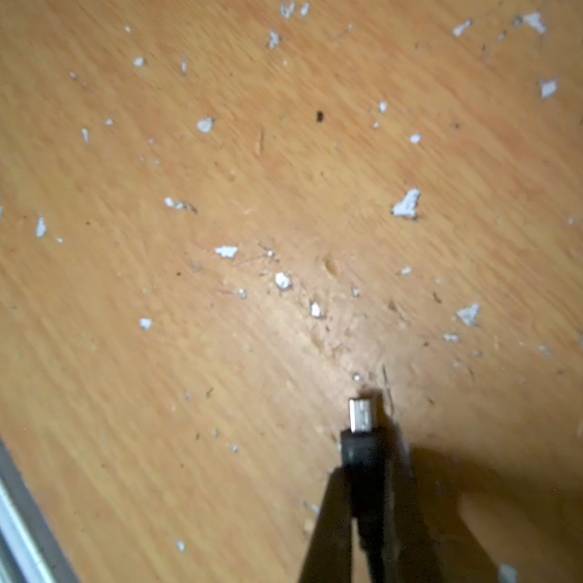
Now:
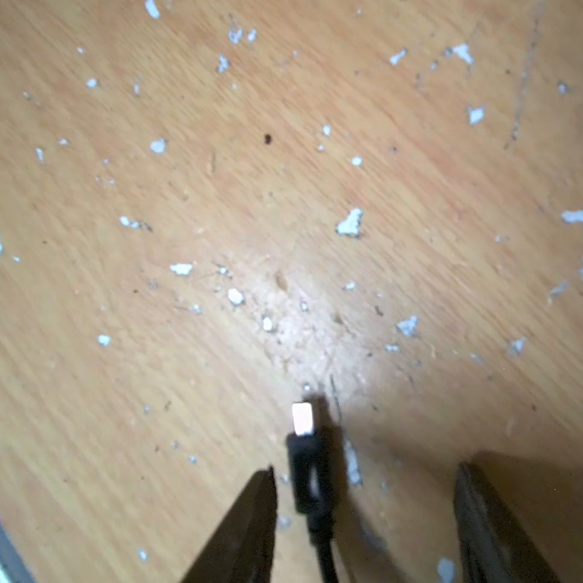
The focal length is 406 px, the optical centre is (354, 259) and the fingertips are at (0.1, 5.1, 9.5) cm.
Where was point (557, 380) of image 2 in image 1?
out of view
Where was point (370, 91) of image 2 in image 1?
[430, 65]
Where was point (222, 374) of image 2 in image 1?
[266, 361]
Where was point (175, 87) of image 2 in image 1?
[223, 64]
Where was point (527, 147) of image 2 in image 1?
out of view
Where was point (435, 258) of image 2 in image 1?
[500, 242]
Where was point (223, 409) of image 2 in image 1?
[267, 397]
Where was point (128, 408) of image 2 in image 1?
[169, 394]
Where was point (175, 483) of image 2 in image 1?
[216, 473]
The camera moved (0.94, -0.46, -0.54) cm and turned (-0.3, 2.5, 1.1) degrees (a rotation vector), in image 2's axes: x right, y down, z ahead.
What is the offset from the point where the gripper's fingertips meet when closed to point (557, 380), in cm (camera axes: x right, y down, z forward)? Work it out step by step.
Same point in image 1: out of view, so can't triangulate
Estimated depth ≈ 9.2 cm
Right of the camera ≈ 4.6 cm
Down from the camera ≈ 2.6 cm
Offset = (right, down, depth) − fingertips = (4.6, 2.6, 9.2) − (0.1, 5.1, 9.5) = (4.5, -2.5, -0.3) cm
Between the fingers? no
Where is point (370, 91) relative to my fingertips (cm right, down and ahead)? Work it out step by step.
Same point in image 1: (430, 65)
Lens distortion: small
Without the rotation = (430, 65) rotated by (0.3, -2.5, -1.1) degrees = (408, 62)
Shift in x = 408 − 370 = 38 px
Pixels from centre = 408 − 354 = 54 px
Depth = (focal length × move right − pixels from centre × move ahead) ÷ shift = (406 × 0.94 − 54 × (-0.54)) ÷ 38 = (381.64 − (-29.16)) ÷ 38 = 410.8 ÷ 38 = 10.8 cm
Right of the camera ≈ 0.4 cm
Down from the camera ≈ -4.2 cm
Offset = (right, down, depth) − fingertips = (0.4, -4.2, 10.8) − (0.1, 5.1, 9.5) = (0.3, -9.3, 1.3) cm
Between the fingers? no
